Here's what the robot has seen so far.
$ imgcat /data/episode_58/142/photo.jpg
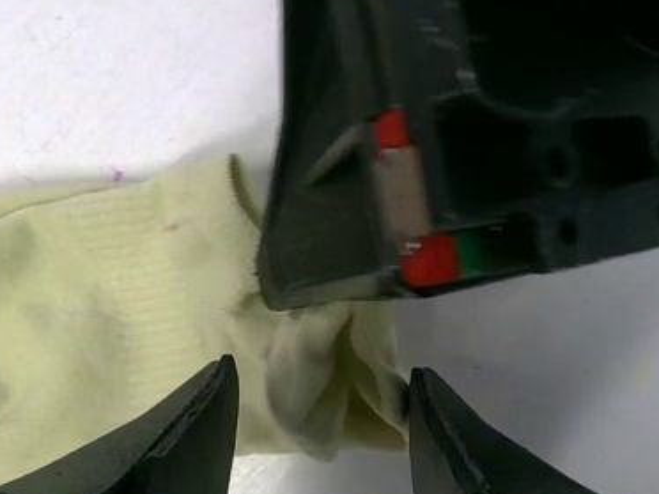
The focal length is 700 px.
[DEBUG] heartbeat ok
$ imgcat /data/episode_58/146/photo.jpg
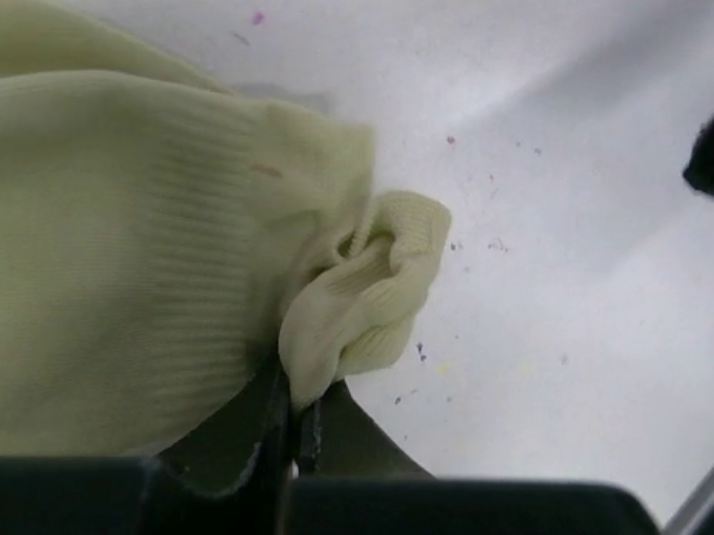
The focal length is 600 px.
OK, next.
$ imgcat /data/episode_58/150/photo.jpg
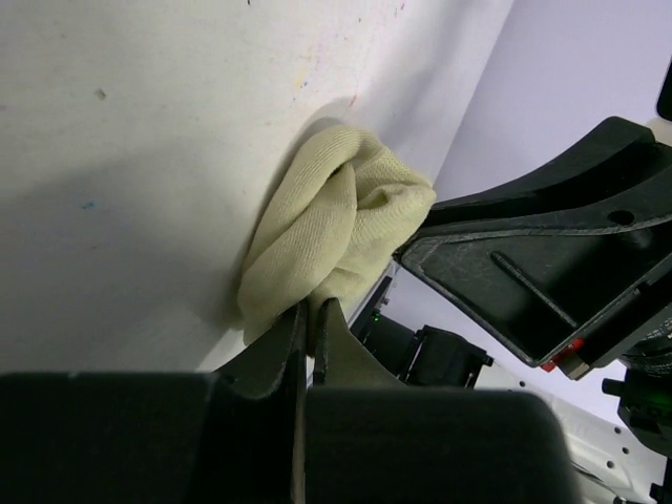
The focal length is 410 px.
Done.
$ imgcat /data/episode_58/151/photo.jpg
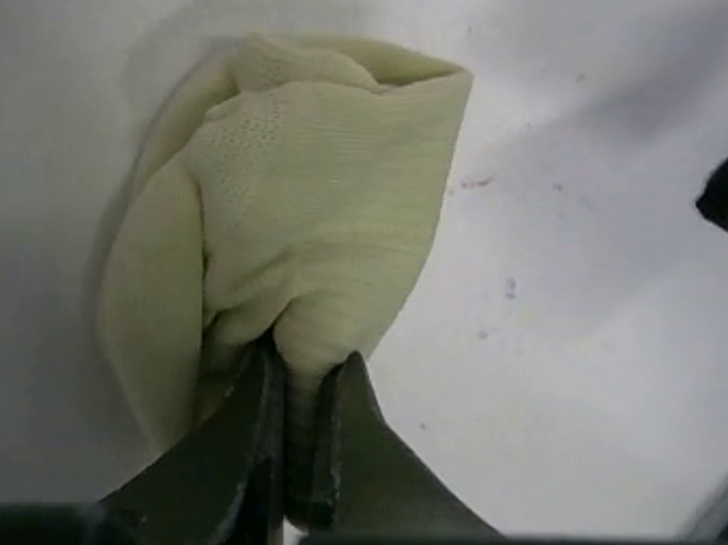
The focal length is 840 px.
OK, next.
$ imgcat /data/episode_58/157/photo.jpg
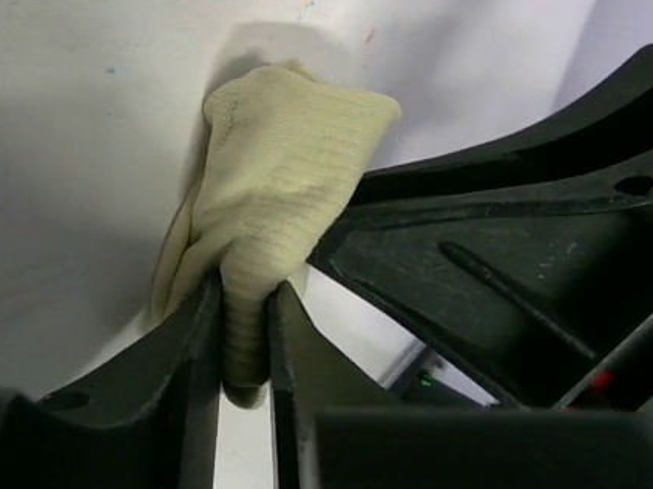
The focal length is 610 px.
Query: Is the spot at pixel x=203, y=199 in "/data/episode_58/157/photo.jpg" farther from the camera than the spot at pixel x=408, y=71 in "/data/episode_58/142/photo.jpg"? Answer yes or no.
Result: Yes
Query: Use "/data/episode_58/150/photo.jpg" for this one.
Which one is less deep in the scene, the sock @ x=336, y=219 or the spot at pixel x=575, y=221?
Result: sock @ x=336, y=219
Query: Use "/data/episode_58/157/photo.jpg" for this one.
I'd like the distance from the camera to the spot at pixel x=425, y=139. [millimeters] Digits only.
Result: 301
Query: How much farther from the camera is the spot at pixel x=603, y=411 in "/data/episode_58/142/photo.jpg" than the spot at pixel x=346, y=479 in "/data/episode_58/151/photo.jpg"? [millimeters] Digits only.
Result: 83
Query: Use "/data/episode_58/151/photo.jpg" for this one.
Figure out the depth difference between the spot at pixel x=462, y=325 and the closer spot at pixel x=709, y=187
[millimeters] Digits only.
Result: 59
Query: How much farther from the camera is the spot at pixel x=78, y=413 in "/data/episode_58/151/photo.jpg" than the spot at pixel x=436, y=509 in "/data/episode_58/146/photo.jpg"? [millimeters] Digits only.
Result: 113
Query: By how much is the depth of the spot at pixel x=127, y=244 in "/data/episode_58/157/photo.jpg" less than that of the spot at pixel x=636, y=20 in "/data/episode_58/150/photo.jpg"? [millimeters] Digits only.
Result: 382
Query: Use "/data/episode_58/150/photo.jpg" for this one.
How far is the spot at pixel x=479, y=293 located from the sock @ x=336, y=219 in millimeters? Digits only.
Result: 70
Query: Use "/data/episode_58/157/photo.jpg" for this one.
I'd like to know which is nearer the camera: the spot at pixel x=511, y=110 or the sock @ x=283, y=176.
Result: sock @ x=283, y=176
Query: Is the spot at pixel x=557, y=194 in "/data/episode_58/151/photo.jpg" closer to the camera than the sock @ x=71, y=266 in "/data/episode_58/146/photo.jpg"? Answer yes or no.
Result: No
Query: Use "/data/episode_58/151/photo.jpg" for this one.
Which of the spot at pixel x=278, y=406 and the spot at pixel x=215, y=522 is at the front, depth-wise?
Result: spot at pixel x=215, y=522
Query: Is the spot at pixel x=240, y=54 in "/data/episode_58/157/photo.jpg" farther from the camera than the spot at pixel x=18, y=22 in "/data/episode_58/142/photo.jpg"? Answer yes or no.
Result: No
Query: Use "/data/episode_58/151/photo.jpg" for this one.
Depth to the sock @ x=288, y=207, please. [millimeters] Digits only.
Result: 132
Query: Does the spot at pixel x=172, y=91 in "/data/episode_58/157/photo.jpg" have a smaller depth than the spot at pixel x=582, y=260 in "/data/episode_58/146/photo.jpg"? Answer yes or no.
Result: Yes
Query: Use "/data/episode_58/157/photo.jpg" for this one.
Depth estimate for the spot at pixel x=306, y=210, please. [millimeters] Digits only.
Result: 139
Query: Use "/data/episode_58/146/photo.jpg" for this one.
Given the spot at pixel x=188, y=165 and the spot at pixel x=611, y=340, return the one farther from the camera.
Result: spot at pixel x=611, y=340
